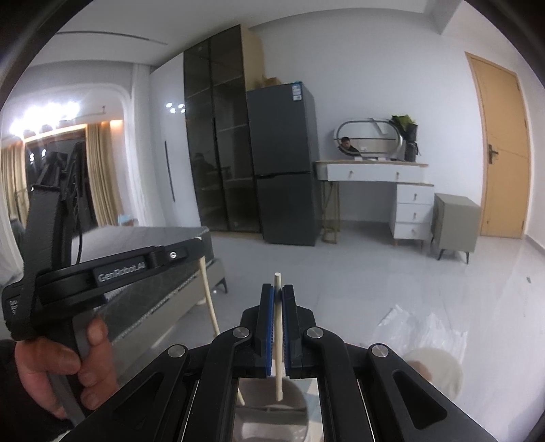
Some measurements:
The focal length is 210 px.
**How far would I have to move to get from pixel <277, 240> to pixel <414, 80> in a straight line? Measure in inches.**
about 85.8 in

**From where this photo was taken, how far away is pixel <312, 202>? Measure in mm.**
about 1677 mm

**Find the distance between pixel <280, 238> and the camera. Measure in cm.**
about 190.8 cm

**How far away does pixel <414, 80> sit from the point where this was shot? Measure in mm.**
about 1299 mm

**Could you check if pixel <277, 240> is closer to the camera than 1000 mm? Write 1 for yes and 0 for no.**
0

